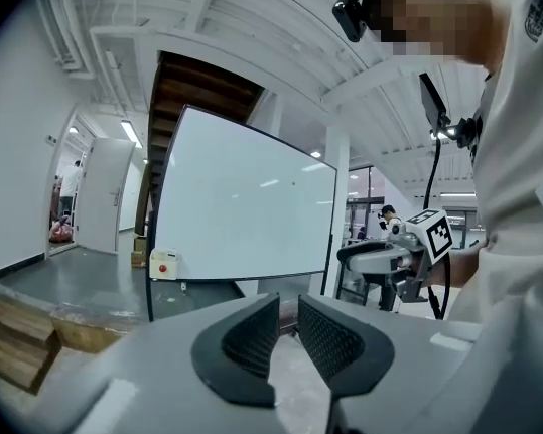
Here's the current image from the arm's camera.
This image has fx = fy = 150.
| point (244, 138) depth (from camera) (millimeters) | 830 |
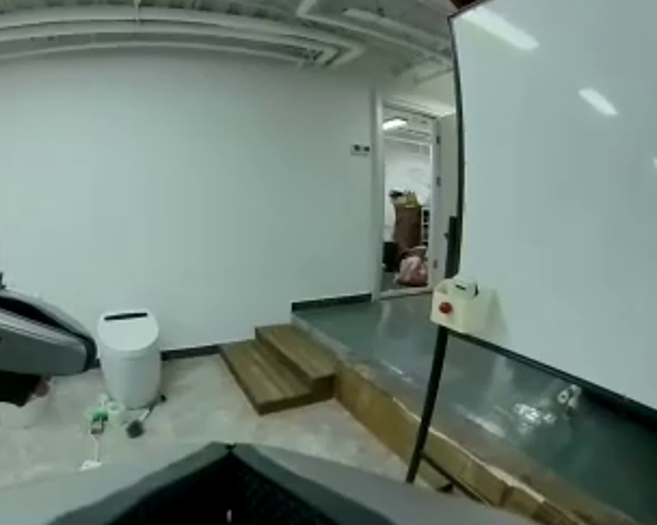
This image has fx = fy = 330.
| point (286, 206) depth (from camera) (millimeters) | 2822 |
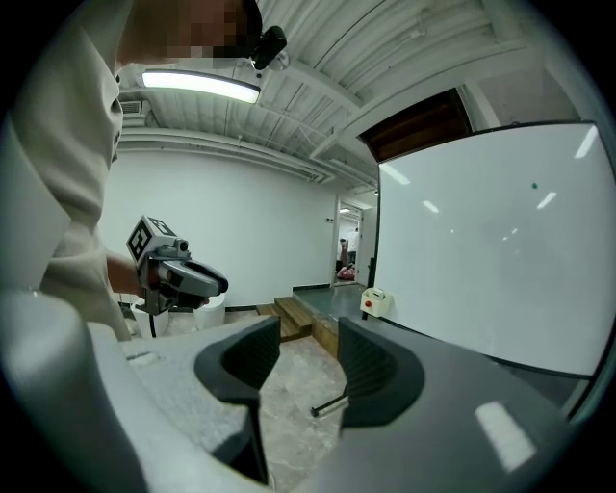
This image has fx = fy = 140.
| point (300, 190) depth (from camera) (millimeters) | 2763 |
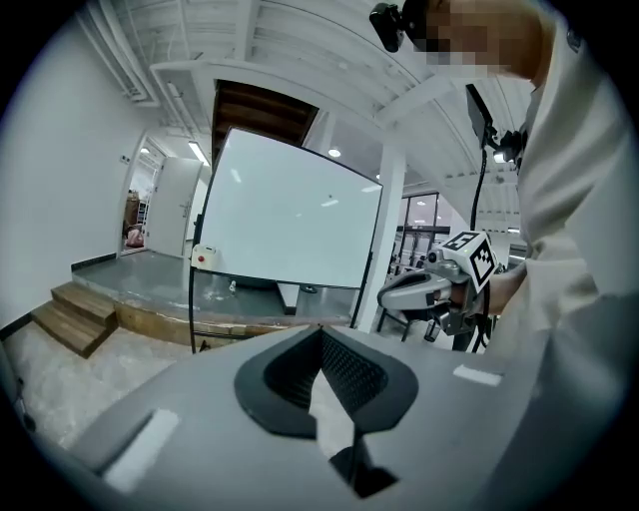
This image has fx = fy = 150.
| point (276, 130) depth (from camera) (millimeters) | 1693 |
